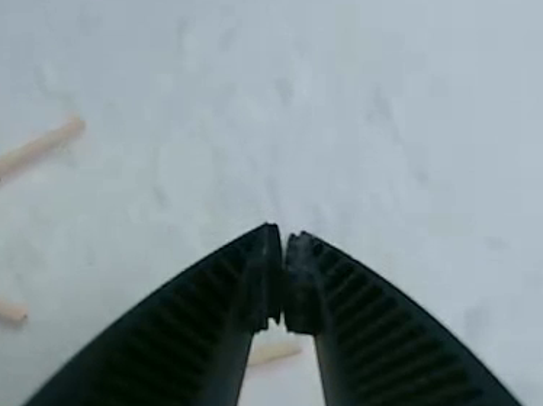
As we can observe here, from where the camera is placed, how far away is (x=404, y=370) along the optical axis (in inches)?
3.82

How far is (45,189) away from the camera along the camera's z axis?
27.5 cm

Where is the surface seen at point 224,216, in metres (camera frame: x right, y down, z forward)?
(-0.018, 0.005, 0.256)

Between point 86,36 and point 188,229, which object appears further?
point 86,36

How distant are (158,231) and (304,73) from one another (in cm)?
9.0

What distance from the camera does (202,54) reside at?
29.1 cm

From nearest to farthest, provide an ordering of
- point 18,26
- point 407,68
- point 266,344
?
1. point 266,344
2. point 407,68
3. point 18,26

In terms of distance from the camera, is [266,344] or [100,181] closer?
[266,344]

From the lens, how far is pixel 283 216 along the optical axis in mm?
251

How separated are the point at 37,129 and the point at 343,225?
0.139 m

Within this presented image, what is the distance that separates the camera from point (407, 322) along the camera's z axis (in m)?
0.108

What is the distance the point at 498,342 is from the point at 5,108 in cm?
22.6

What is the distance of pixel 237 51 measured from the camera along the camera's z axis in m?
0.288

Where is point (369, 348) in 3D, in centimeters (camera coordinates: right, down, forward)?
(1.5, 2.3, 10.3)

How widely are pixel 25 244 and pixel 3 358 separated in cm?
4.4

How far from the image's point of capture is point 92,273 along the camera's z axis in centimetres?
25.6

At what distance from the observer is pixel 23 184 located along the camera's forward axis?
0.910ft

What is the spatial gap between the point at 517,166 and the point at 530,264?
39 millimetres

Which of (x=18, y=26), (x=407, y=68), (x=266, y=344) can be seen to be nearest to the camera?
(x=266, y=344)

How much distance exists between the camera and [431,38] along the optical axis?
27.3cm

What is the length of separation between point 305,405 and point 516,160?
0.391 feet

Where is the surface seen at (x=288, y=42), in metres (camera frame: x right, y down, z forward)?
(0.007, -0.071, 0.285)
